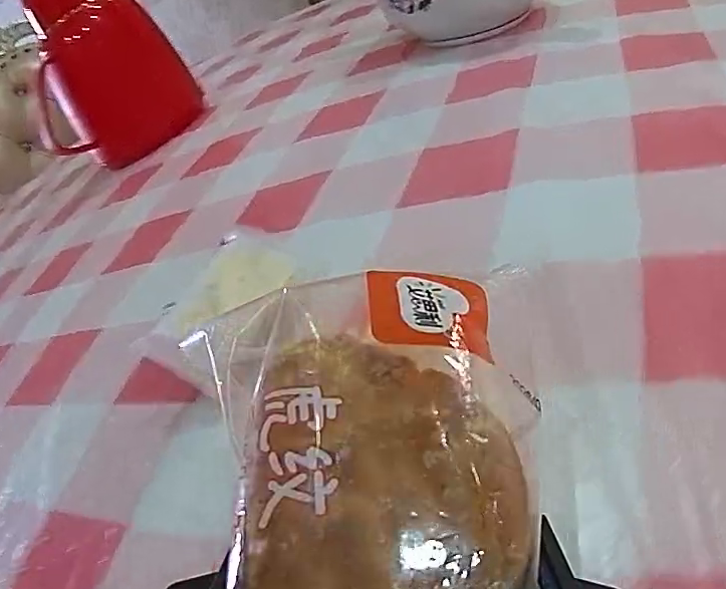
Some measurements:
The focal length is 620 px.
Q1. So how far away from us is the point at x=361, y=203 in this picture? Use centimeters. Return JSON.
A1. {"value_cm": 30.6}

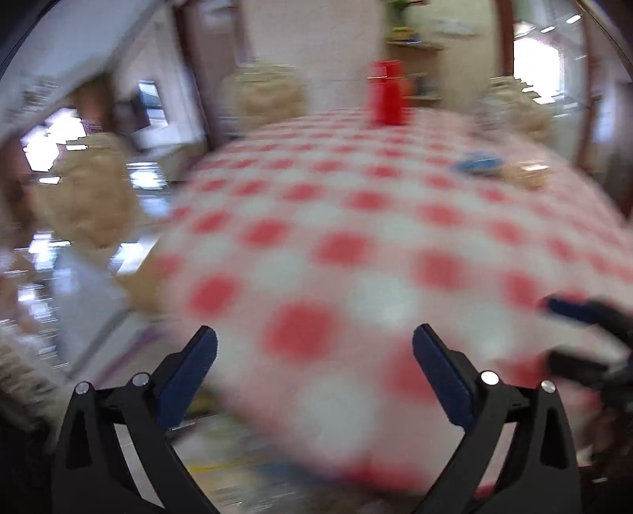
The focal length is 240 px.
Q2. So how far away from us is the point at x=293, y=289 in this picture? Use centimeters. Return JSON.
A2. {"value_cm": 24.9}

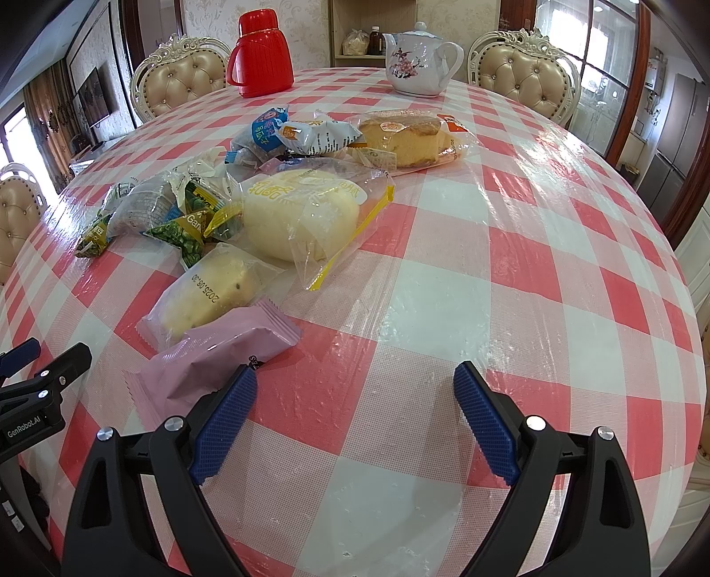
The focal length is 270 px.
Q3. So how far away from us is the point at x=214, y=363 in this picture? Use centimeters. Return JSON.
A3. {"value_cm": 10.1}

